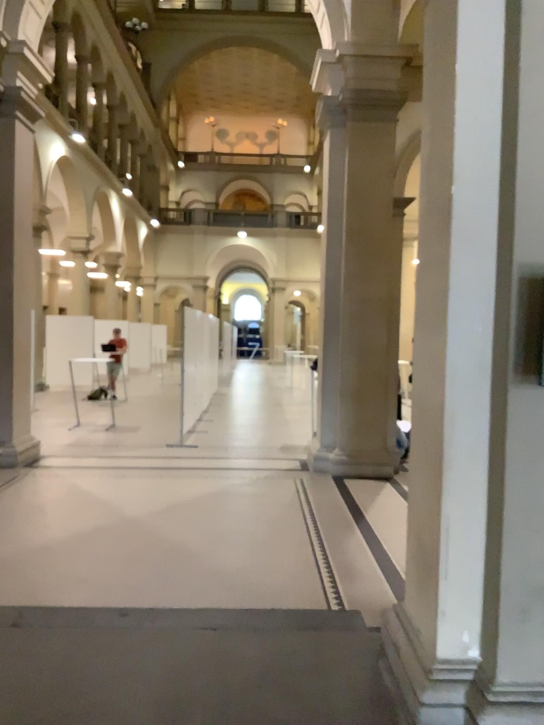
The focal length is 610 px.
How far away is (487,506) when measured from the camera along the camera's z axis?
2.36 meters

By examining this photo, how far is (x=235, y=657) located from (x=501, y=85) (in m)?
2.75

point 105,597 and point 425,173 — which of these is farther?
point 105,597

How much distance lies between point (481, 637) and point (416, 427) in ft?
3.02

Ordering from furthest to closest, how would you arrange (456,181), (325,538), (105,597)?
(325,538) → (105,597) → (456,181)

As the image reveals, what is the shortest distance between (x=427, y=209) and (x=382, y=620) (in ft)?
7.23

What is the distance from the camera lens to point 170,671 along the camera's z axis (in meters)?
2.80

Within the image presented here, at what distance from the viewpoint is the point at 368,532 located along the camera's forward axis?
15.8 ft

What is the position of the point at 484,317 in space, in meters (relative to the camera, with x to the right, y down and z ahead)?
(0.82, -0.14, 2.36)

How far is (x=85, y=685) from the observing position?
2.68 metres

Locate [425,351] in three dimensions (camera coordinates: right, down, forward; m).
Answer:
(0.69, -0.02, 2.72)

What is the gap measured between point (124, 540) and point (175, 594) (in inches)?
39.3

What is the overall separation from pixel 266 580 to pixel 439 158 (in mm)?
2675

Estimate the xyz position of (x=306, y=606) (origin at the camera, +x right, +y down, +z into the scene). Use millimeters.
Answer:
(201, 1436, 3484)

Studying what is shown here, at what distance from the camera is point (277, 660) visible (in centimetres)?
292

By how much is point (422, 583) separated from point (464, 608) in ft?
0.91

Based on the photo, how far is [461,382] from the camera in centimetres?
238

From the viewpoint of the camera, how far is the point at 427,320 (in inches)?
104

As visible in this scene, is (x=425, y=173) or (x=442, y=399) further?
(x=425, y=173)

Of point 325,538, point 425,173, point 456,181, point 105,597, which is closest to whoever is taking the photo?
point 456,181

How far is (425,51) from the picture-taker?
291cm

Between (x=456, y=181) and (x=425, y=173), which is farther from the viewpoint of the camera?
(x=425, y=173)

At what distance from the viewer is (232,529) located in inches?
188
